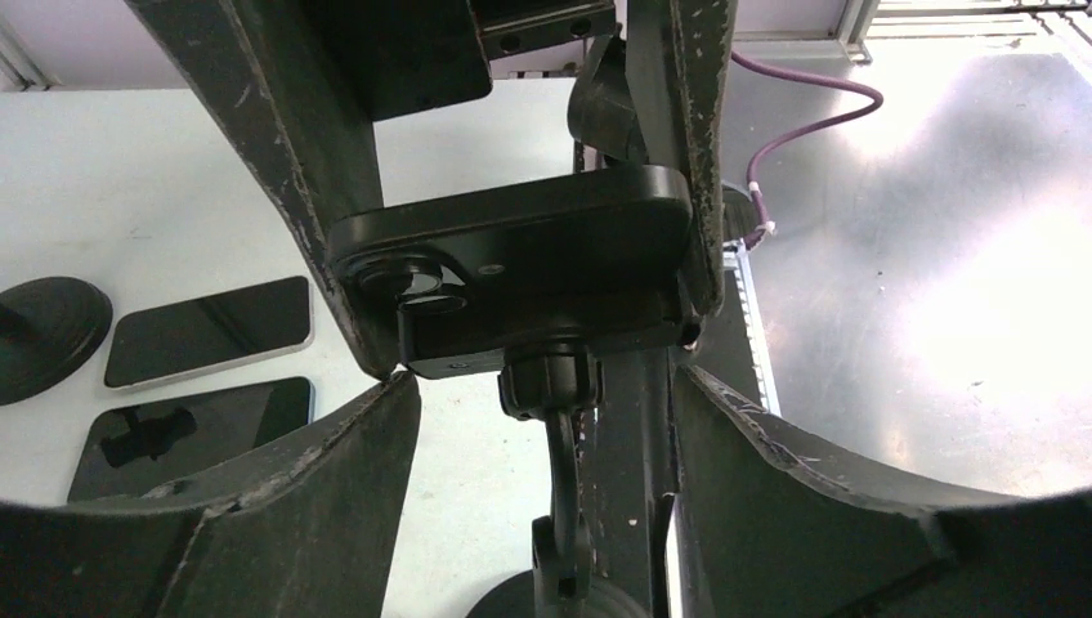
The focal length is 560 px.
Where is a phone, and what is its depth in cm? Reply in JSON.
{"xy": [157, 440], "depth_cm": 36.1}
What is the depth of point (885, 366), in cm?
37.3
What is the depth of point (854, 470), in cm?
7.8
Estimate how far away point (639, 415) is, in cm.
36.0
